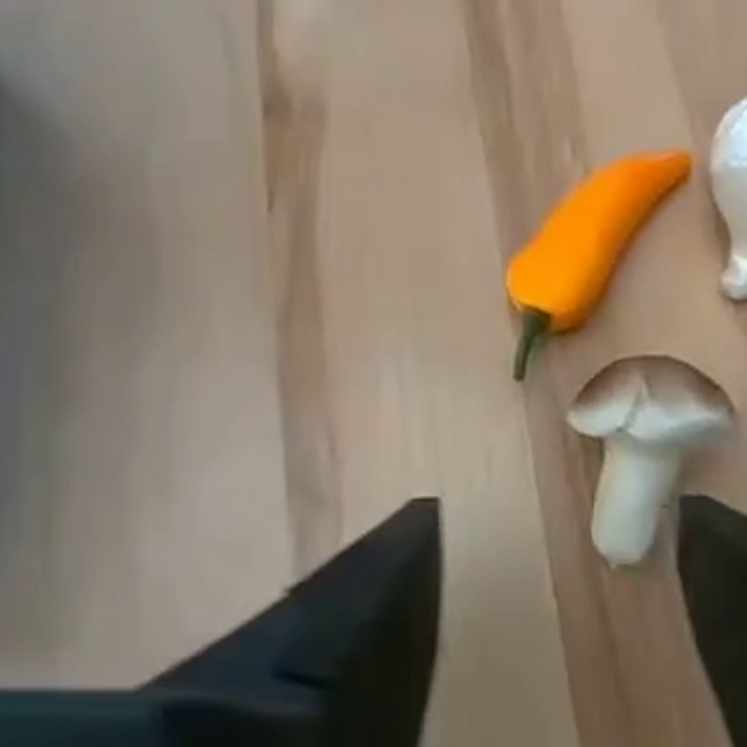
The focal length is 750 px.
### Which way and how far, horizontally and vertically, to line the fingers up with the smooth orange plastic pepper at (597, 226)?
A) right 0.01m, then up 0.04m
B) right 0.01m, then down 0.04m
A

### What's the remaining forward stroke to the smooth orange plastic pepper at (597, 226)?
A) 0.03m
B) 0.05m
B

